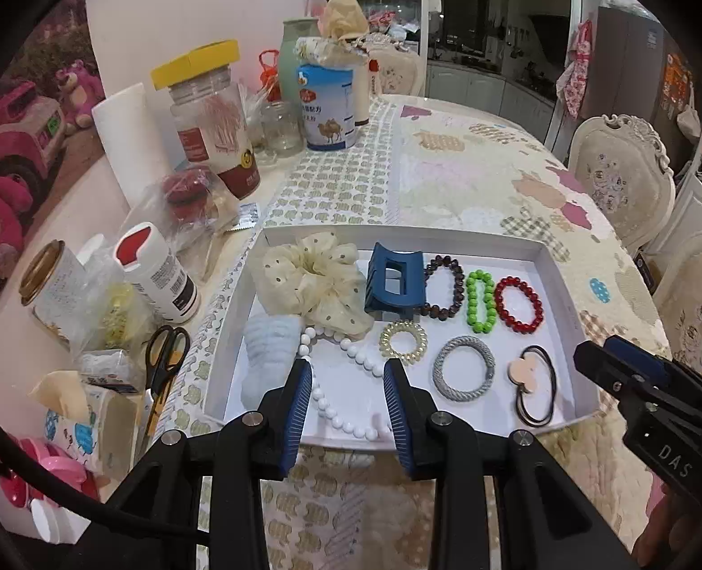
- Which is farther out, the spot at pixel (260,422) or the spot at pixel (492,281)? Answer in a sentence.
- Between the spot at pixel (260,422) and the spot at pixel (492,281), the greater distance from the camera belongs to the spot at pixel (492,281).
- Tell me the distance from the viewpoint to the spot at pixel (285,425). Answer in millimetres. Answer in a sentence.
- The photo places the spot at pixel (285,425) at a depth of 76 mm.
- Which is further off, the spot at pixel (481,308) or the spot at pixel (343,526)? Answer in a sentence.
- In this photo, of the spot at pixel (481,308) and the spot at pixel (343,526), the more distant one is the spot at pixel (481,308).
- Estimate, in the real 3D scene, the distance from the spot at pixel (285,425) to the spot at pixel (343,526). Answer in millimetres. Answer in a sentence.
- In the real scene, the spot at pixel (285,425) and the spot at pixel (343,526) are separated by 151 mm, point to point.
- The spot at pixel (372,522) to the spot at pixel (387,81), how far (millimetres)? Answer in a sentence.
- The Euclidean distance from the spot at pixel (372,522) to the spot at pixel (387,81) measures 1590 mm.
